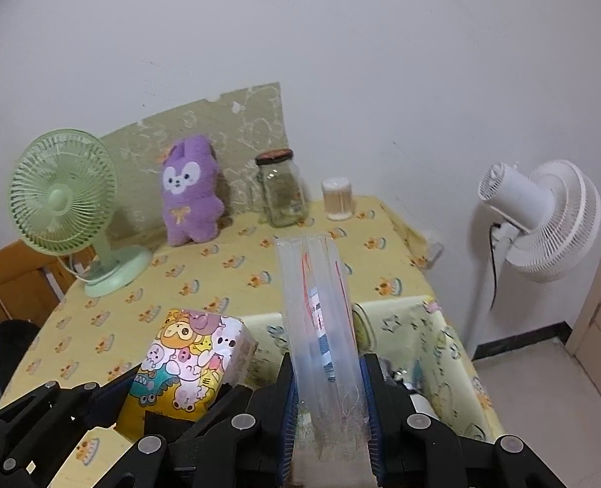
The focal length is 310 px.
Pixel (513, 300) appears at a camera distance of 33.6 in.
Pixel (261, 359) appears at a camera distance of 9.0 in.
The camera's distance to pixel (499, 276) comes out to 23.6 in.
